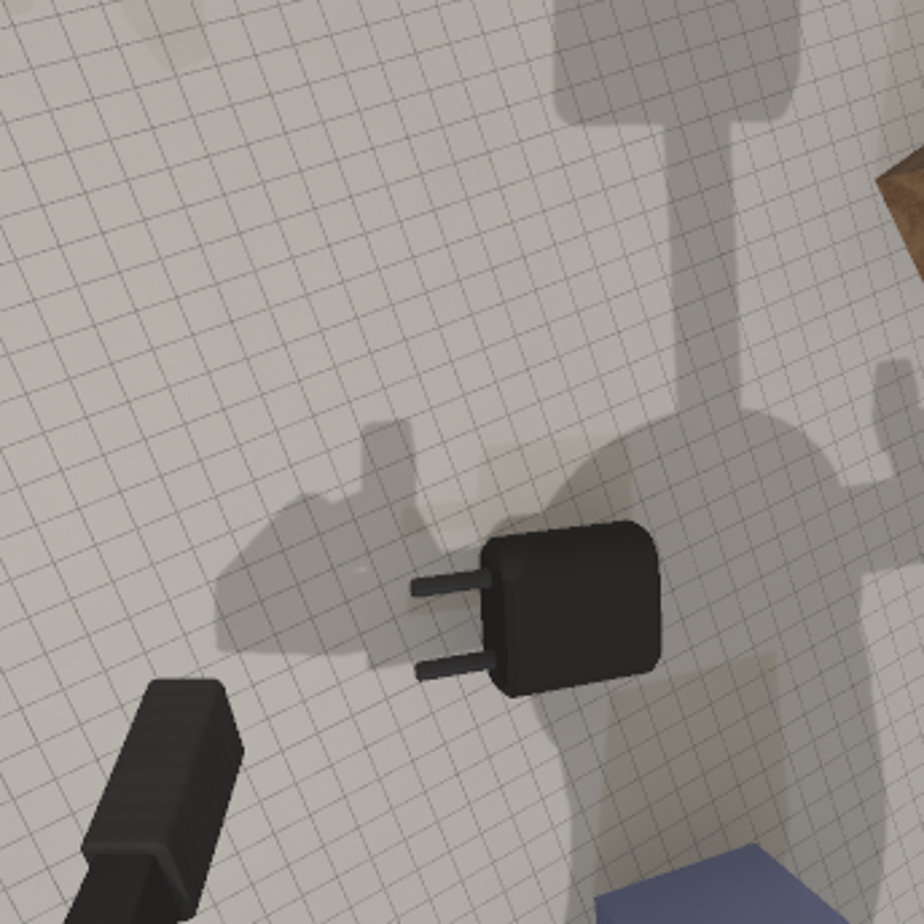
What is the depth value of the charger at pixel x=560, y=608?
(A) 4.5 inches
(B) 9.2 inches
B
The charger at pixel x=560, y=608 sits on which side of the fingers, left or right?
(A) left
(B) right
A
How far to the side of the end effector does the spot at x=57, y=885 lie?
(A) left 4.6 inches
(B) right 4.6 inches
A
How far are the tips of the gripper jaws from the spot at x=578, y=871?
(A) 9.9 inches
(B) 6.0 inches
B
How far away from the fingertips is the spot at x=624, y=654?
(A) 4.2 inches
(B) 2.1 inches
A
